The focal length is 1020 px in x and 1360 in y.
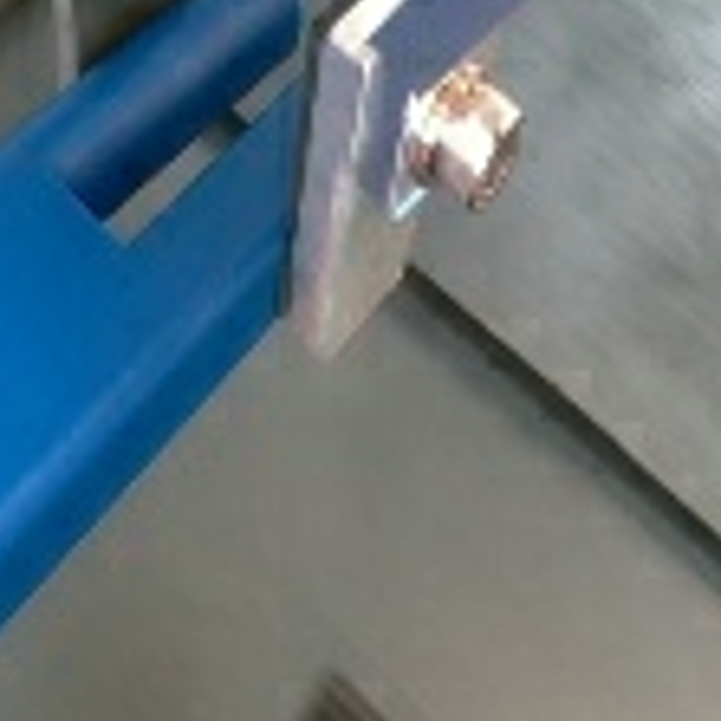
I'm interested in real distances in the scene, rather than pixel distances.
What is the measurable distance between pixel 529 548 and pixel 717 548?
0.061m

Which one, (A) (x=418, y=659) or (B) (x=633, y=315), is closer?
(A) (x=418, y=659)

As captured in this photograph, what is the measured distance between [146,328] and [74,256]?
1.2 centimetres

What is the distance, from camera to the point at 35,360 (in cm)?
11.5

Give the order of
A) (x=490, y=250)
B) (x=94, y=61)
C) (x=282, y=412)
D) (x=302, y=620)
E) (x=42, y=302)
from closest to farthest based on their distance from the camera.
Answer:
(x=42, y=302) < (x=94, y=61) < (x=302, y=620) < (x=282, y=412) < (x=490, y=250)

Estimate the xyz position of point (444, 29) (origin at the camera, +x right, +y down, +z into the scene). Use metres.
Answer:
(0.009, -0.027, 0.115)

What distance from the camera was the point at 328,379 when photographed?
32.8 centimetres

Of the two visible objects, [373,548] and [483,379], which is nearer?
[373,548]

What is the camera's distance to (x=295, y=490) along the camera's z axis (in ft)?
1.006

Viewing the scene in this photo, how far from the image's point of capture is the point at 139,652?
270 millimetres

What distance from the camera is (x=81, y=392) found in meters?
0.115

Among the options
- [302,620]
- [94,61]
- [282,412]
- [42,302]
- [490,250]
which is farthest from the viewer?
[490,250]

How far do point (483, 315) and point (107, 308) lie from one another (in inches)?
8.98

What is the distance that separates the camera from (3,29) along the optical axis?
1.180ft

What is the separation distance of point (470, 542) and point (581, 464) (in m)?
0.046

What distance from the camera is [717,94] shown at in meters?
0.327

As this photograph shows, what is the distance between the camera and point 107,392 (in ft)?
0.382

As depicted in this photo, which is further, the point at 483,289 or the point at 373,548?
the point at 483,289

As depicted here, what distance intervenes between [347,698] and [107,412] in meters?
0.141

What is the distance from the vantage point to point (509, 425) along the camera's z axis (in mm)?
339

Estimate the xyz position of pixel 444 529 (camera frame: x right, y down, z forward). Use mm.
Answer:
(24, 38, 314)

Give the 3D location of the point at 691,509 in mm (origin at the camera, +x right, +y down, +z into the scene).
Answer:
(97, 34, 328)

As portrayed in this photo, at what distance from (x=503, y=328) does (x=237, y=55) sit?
195 mm
